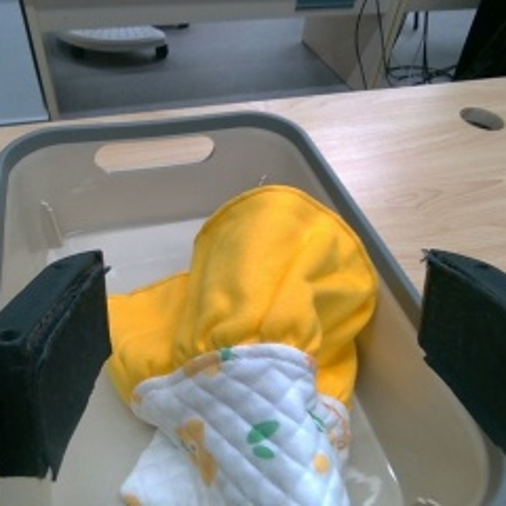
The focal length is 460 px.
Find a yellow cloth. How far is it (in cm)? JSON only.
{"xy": [277, 285], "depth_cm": 18.7}
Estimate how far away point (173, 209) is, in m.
0.356
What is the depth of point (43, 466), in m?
0.069
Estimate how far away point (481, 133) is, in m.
0.496
